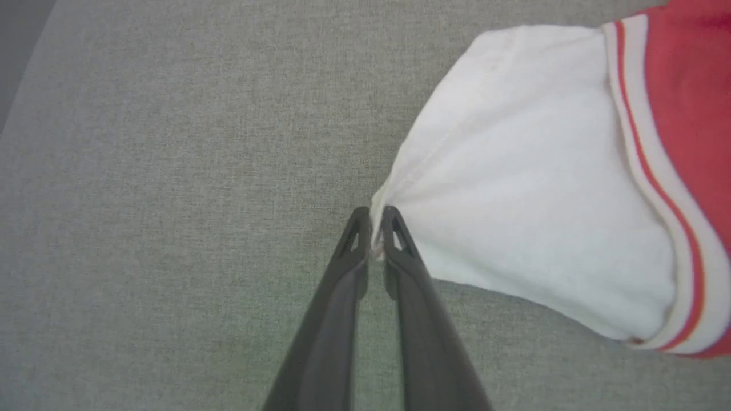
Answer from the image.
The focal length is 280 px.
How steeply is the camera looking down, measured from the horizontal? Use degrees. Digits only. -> 81
